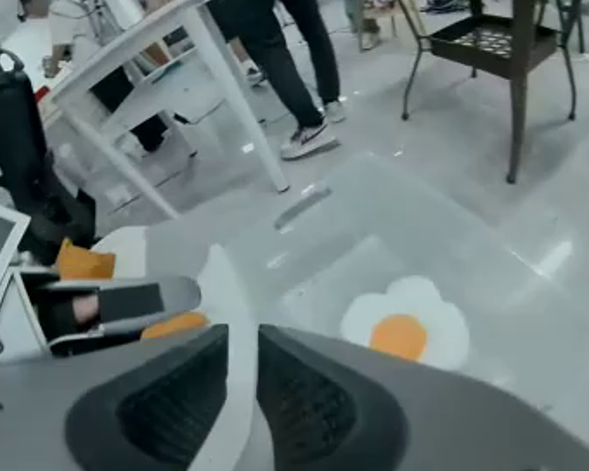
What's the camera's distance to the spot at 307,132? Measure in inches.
45.7 in
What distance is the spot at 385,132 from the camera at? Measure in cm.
109.5 cm
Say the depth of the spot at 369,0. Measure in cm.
130.6 cm
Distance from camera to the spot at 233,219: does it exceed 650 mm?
Yes
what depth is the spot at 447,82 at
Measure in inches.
45.5 in
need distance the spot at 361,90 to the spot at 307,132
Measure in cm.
52.2 cm
